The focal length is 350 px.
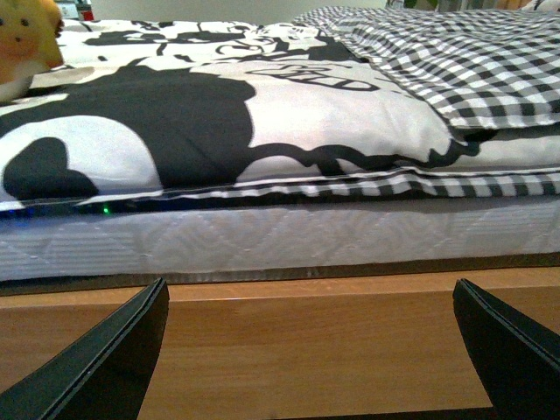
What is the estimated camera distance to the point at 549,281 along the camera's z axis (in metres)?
0.268

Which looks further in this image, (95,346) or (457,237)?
(457,237)

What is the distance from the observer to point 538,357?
0.227 feet

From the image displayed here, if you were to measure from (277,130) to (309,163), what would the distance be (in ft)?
0.098

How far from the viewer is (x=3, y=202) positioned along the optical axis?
0.206m

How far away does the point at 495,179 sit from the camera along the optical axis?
24.1 cm

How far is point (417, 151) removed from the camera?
23.5cm

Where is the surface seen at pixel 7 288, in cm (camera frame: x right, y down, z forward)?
(-19.2, 5.3, 24.3)

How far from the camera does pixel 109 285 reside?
252mm

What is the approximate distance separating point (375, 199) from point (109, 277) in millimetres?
196

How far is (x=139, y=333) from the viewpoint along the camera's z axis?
8.0 cm

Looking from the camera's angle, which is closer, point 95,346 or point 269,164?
point 95,346

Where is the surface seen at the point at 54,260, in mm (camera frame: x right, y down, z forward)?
(-153, 32, 235)

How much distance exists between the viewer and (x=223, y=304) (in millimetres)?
247

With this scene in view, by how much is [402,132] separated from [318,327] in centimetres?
15.6

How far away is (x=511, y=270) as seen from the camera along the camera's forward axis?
279mm

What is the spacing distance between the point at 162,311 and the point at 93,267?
180mm

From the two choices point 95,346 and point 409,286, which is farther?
point 409,286

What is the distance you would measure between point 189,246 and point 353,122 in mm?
140

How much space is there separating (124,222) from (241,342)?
12.5 centimetres

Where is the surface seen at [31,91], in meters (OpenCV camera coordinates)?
(-0.219, -0.108, 0.305)
